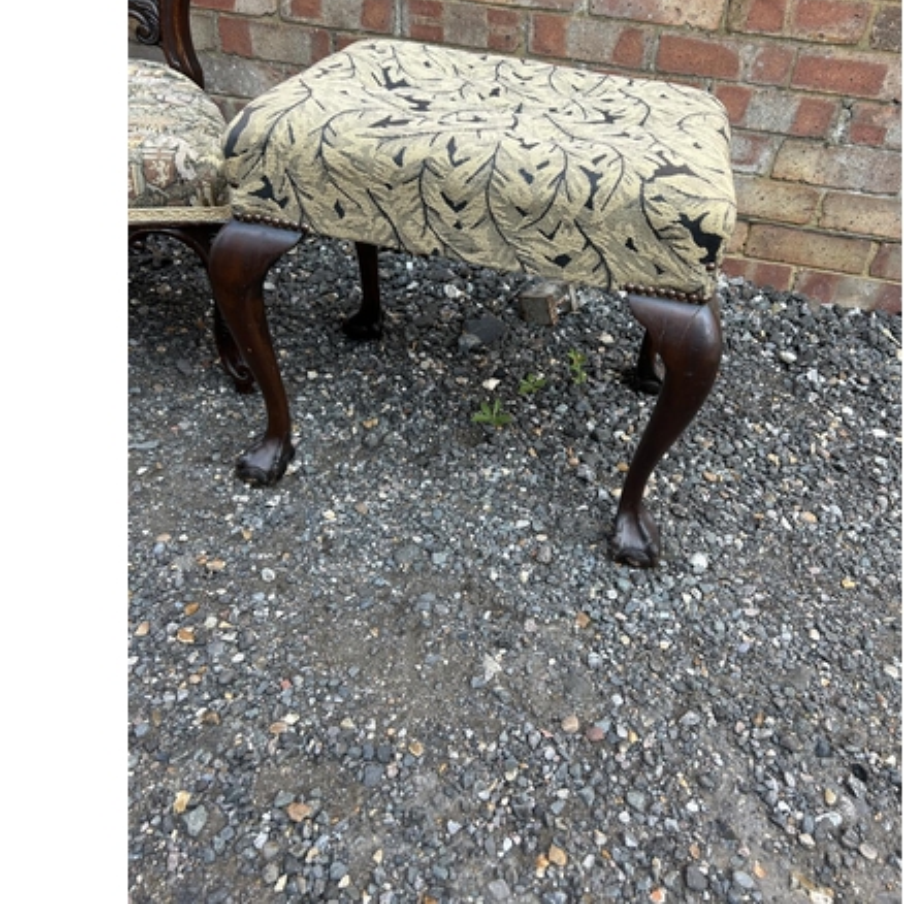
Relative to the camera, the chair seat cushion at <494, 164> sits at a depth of 3.8 ft.
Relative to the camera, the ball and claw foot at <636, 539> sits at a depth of 4.4 ft.
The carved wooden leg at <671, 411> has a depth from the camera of 4.0 ft.
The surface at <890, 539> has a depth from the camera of 4.7 ft.
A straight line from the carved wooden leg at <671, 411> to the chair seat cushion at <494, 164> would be 1.1 ft long.
